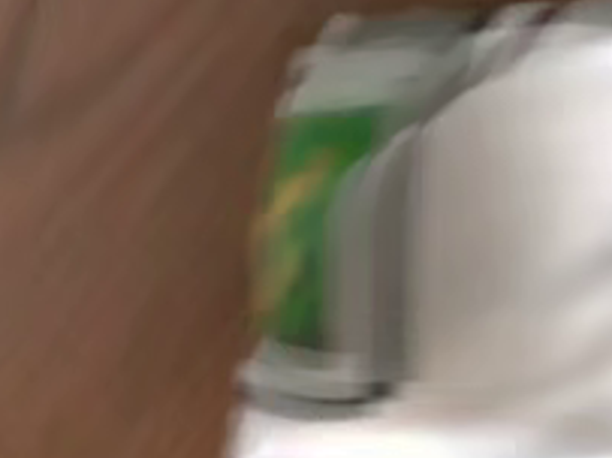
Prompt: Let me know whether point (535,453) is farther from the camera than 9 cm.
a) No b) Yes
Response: b)

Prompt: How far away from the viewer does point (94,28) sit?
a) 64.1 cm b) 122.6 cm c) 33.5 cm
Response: c)

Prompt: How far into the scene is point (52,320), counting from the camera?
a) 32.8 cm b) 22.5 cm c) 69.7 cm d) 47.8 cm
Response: a)

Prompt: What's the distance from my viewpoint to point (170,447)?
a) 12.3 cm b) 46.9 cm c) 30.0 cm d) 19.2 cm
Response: c)

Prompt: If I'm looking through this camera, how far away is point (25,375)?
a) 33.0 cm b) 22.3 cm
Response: a)

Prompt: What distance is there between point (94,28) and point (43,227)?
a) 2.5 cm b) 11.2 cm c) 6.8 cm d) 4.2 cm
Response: c)

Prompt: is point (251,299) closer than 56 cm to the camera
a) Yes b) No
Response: a)

